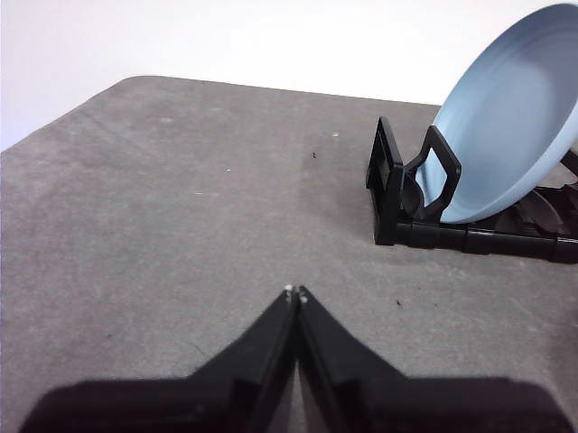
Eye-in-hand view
- Where along the depth axis is point (x=478, y=216), counting from the camera? In centimetres, please. Digits only.
= 32.2
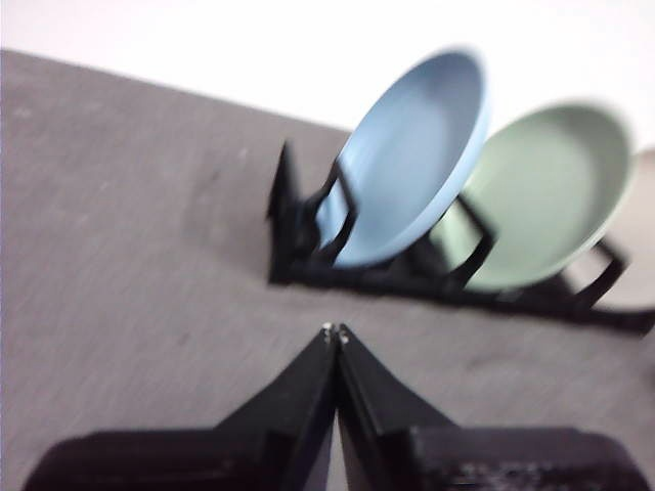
- Where along the depth axis is point (x=221, y=216), counting from the camera? In centimetres, please. Digits only.
= 43.8
